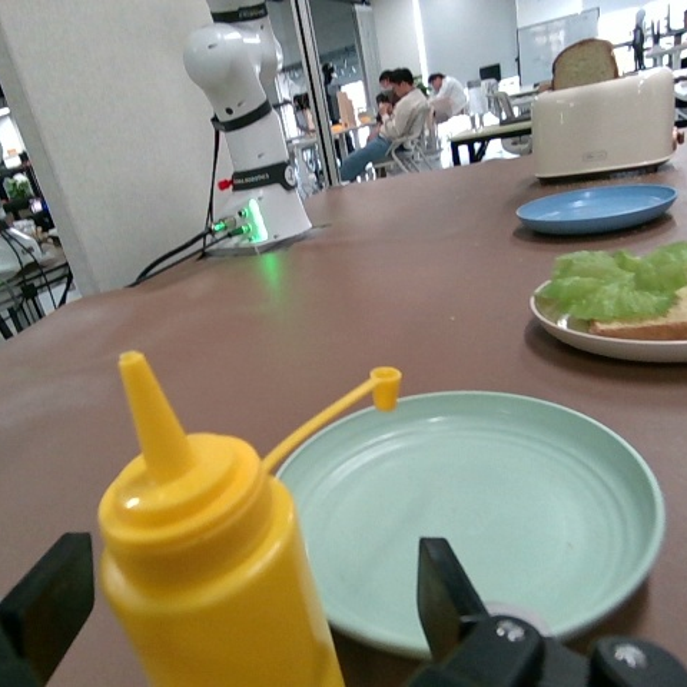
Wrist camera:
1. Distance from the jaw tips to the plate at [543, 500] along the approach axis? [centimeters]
about 12.7 cm
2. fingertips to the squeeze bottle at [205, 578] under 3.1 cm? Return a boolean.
false
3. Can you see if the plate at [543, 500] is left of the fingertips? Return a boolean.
false
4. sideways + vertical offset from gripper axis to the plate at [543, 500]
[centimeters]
right by 14.4 cm / down by 3.8 cm
